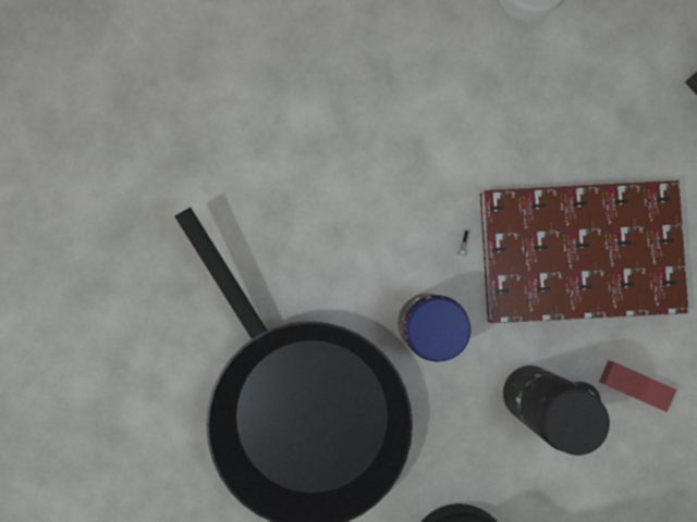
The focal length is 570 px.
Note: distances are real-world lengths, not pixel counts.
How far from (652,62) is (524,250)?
0.29m

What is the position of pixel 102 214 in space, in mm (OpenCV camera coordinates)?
(-309, -58, 713)

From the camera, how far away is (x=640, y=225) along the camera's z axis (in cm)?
68.4

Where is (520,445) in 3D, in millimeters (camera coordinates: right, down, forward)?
(212, 228, 699)

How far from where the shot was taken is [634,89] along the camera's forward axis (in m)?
0.71

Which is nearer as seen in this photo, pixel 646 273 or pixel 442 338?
pixel 442 338

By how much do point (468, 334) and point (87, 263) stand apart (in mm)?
474

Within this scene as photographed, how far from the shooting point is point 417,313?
1.974ft

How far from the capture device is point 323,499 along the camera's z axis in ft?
2.25

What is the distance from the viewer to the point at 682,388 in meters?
0.70

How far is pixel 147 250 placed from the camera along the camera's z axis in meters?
0.71

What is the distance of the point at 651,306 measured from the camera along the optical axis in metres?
0.68

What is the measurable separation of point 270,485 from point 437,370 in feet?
0.81

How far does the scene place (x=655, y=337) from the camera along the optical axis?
70.2 cm

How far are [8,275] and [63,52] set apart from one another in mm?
291

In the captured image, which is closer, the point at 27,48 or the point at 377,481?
the point at 377,481

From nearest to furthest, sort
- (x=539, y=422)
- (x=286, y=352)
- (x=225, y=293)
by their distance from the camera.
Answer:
1. (x=539, y=422)
2. (x=225, y=293)
3. (x=286, y=352)
